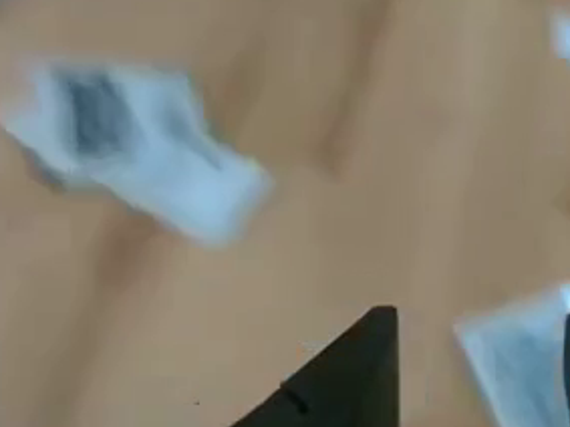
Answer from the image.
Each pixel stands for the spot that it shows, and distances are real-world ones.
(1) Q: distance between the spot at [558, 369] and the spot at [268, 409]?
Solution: 17.1 cm
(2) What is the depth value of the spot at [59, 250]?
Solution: 23.2 cm
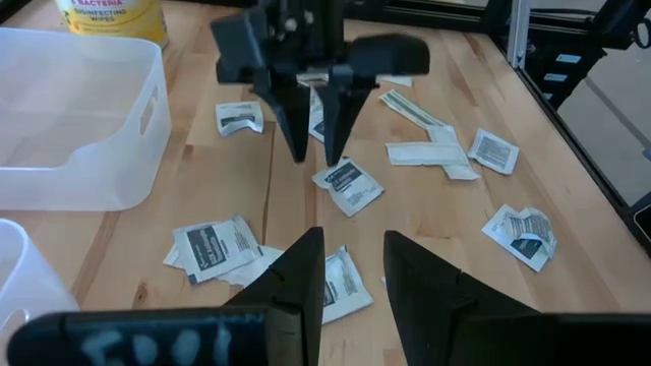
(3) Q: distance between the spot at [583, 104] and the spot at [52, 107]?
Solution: 226.9 cm
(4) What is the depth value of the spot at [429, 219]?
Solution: 30.9 cm
